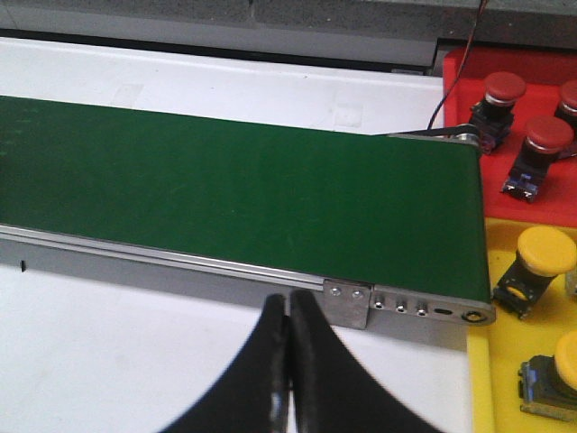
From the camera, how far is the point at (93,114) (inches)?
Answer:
It's 17.1 in away.
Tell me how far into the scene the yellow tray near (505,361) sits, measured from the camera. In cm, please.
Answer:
Around 33.4 cm.
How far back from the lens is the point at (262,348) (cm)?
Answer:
It's 8.6 cm away.
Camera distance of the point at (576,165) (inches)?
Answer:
It's 17.7 in away.
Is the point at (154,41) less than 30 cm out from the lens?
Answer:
no
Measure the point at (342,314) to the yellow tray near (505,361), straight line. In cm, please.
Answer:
Roughly 12.5 cm in a straight line.
